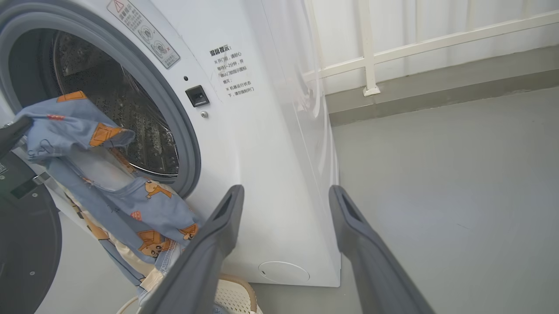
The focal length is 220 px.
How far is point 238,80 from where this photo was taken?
0.200 metres

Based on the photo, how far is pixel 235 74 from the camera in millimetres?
198

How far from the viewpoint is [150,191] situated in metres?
0.299

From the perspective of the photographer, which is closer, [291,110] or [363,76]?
[291,110]

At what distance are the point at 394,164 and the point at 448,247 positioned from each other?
286 millimetres

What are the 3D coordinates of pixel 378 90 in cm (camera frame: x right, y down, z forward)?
(42.7, -28.4, 91.5)

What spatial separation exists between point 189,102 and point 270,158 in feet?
0.375

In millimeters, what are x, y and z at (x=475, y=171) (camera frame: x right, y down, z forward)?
(515, 38, 546)

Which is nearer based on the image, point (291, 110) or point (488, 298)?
point (291, 110)

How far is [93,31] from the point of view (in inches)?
8.57

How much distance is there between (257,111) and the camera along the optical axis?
21.5 cm

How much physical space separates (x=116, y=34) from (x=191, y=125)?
0.120 meters

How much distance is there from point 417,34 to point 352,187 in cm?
65.3

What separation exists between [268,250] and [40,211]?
424 mm

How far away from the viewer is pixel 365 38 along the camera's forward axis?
819 millimetres

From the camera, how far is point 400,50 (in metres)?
0.812

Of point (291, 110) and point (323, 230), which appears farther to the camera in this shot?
point (323, 230)

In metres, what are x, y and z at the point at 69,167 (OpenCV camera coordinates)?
(-0.252, 0.013, 0.248)

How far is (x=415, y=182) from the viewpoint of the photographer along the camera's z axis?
1.920 feet

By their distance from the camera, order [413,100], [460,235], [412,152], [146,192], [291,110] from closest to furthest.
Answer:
[291,110]
[146,192]
[460,235]
[412,152]
[413,100]

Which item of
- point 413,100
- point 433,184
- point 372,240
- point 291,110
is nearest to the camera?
point 372,240

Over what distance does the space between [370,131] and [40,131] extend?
873mm

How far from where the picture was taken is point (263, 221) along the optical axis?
1.064 ft
